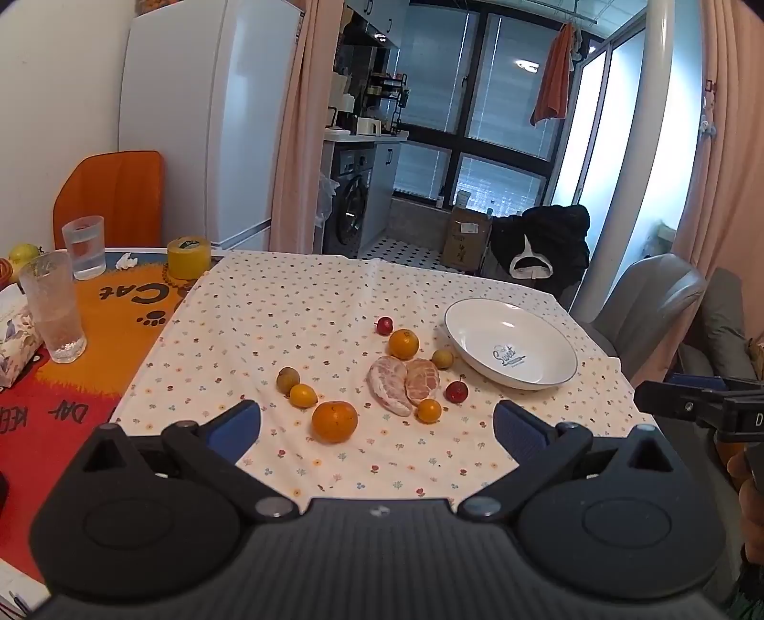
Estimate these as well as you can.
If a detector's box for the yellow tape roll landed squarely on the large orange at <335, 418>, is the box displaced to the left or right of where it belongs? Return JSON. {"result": "right"}
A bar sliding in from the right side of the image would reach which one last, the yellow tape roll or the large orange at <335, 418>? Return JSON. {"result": "the yellow tape roll"}
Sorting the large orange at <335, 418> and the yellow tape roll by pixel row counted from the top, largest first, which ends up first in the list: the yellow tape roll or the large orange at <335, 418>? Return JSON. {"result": "the large orange"}
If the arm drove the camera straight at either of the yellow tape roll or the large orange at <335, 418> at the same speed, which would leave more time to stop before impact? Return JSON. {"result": "the yellow tape roll"}
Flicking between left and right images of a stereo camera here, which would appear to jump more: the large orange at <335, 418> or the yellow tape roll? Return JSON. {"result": "the large orange"}
